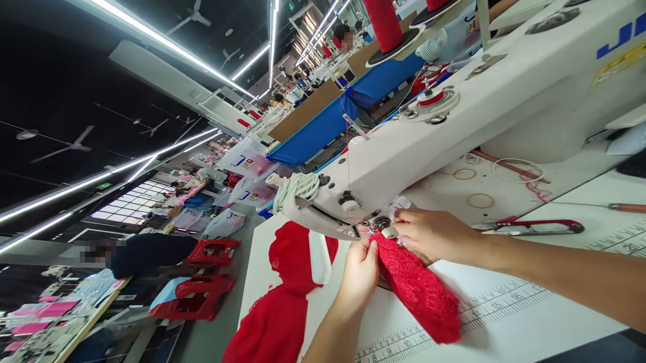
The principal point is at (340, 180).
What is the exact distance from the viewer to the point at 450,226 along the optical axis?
0.689ft

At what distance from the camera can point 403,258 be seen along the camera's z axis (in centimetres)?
24.7

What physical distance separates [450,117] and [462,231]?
181 millimetres

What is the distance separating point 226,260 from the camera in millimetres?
2012

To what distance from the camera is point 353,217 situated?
7.35 inches

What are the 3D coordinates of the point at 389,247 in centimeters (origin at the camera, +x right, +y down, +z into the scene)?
(8.4, 15.4, 27.7)

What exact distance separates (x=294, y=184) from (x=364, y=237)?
0.637 feet

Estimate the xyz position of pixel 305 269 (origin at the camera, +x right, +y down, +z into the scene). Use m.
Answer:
(-0.072, 0.243, 0.327)

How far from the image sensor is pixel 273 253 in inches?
14.74

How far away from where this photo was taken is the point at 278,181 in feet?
0.579

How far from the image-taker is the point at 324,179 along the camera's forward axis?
179 mm

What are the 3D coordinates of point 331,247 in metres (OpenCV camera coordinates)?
(-0.020, 0.199, 0.357)

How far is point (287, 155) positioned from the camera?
1.493 m

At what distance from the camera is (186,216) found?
4.187 meters
